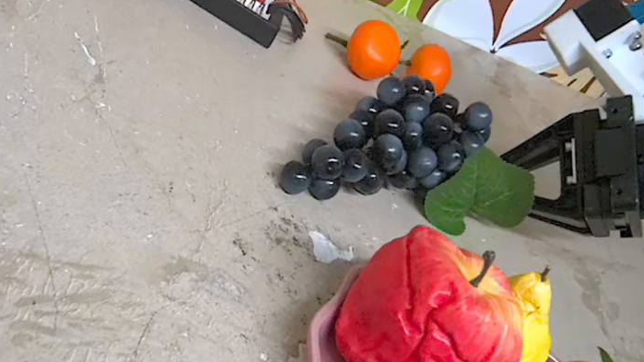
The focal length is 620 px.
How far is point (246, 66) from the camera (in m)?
0.428
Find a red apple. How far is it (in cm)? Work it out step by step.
Pixel: (427, 331)
Opposite edges: (338, 316), (519, 302)
Span in pixels = sqrt((519 - 338)^2 + (316 - 302)^2) = 182 px
Actual span: about 7.4 cm
Depth = focal length * actual span / span in pixels = 620 * 7.4 / 182 = 25.2 cm
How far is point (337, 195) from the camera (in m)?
0.385
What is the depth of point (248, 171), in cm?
35.7
